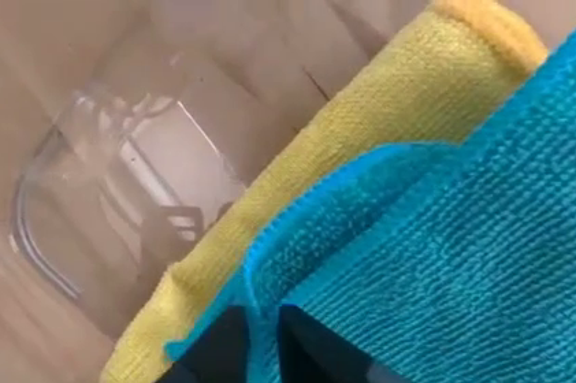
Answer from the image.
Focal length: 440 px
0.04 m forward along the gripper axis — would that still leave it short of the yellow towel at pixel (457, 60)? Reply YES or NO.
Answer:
NO.
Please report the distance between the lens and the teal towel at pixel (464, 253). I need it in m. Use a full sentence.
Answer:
The camera is separated from the teal towel at pixel (464, 253) by 0.100 m.
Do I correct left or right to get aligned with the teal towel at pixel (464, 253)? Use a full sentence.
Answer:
To bring the tool in line with the teal towel at pixel (464, 253), nudge it right.
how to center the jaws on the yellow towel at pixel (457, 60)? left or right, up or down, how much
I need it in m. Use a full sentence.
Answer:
Before approaching the yellow towel at pixel (457, 60), the arm must first move 0.044 m right and 0.060 m up.
